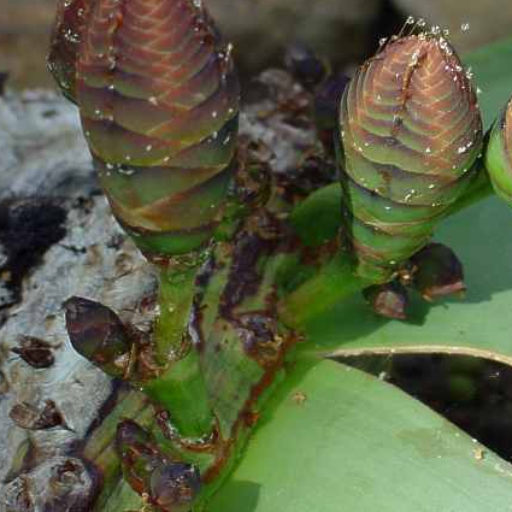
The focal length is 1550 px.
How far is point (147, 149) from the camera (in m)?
0.134
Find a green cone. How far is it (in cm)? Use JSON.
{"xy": [151, 101], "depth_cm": 13.2}
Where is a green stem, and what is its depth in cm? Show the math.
Pixel: (174, 309)
Endpoints: (165, 364), (181, 260)
Span in the image = √((181 − 165)² + (364 − 260)²) = 105 px
Real span ≈ 1.0 cm
Depth = focal length × real span / span in the image = 1550 × 1.0 / 105 = 14.8 cm
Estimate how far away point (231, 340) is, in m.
0.175
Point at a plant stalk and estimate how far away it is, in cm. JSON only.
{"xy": [184, 398], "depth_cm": 16.0}
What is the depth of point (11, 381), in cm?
17.4
